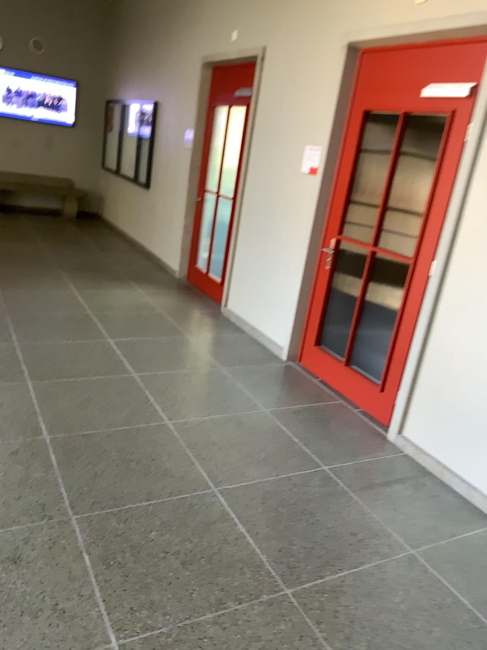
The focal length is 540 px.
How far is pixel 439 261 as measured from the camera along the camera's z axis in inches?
123

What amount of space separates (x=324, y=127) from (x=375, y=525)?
2.80 metres

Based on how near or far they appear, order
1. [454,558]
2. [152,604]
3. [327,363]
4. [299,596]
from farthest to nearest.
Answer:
[327,363]
[454,558]
[299,596]
[152,604]

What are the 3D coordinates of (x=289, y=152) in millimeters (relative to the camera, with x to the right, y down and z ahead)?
(388, -1376, 4488)

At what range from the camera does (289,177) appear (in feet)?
14.8

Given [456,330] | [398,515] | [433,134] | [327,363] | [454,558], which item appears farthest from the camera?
[327,363]

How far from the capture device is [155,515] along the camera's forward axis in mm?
2385

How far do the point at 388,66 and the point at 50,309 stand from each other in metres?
3.23

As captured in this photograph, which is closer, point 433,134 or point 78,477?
point 78,477

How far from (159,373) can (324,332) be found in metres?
1.34

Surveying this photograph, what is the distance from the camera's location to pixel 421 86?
3.31 m

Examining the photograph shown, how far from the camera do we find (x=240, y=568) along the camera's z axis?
217cm

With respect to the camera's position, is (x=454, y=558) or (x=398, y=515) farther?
(x=398, y=515)

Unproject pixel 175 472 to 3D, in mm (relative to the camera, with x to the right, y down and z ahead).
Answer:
(-341, 778, 2719)

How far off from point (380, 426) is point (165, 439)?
4.75ft

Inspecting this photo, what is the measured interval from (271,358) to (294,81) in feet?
7.43

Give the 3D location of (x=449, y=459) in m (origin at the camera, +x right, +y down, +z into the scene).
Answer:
(1.18, 0.81, 3.07)

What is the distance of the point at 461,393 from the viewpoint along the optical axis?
3.02 meters

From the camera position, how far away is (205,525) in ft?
7.79

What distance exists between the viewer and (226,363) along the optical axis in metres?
4.15

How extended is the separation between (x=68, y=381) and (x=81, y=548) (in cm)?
150

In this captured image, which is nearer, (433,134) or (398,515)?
(398,515)

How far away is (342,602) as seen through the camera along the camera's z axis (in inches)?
82.1
